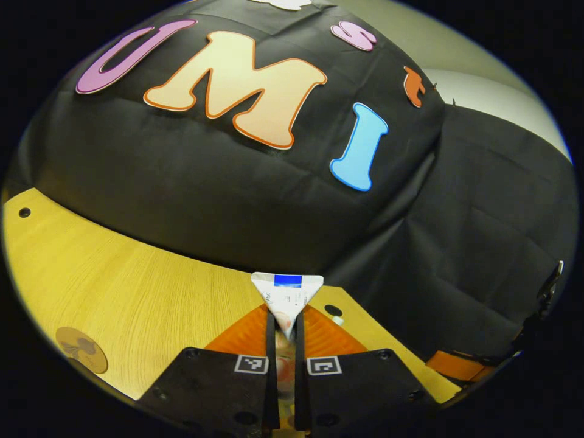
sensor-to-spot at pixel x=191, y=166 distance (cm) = 35.3
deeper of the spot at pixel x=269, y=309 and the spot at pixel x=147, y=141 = spot at pixel x=147, y=141
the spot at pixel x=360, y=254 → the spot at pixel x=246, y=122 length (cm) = 57.1
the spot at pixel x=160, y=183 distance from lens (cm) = 33.7
